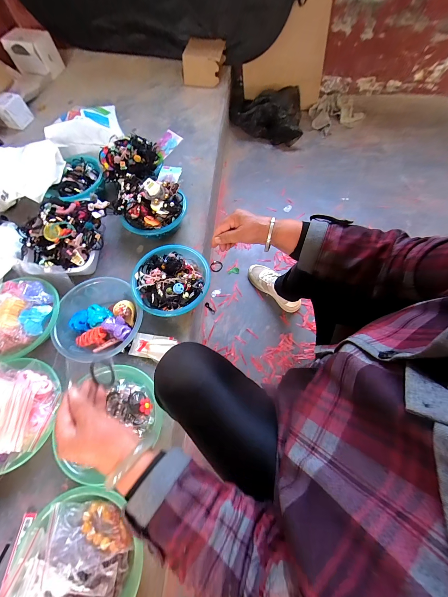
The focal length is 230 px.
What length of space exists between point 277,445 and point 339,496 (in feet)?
0.634

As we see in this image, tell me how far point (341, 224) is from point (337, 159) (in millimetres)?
1083

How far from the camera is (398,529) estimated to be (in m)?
0.147

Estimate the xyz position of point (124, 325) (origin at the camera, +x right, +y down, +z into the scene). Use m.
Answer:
(-0.281, 0.077, 0.662)

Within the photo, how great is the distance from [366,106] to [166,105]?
3.712 ft

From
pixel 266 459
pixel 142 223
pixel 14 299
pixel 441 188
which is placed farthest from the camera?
pixel 441 188

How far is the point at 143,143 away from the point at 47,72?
109.8cm

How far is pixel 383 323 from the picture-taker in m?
0.303

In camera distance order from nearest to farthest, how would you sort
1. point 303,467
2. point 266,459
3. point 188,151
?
point 303,467, point 266,459, point 188,151

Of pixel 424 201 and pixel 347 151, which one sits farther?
pixel 347 151

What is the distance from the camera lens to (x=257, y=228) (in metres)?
0.414

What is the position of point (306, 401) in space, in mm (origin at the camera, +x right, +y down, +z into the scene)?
(98, 123, 278)

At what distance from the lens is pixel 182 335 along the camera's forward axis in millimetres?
692

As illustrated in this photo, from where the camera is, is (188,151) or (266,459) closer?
(266,459)

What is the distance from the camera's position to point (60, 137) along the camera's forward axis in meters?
0.866

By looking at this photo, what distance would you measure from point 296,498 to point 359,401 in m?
0.103

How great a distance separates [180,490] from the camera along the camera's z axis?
0.276 metres

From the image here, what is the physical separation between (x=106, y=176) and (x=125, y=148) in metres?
0.123

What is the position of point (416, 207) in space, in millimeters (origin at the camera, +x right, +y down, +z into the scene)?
(898, -425, 1090)

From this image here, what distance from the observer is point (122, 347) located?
0.634 metres

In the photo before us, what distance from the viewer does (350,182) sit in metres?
1.143

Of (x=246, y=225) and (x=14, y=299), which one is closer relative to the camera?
(x=246, y=225)

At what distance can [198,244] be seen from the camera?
2.666ft
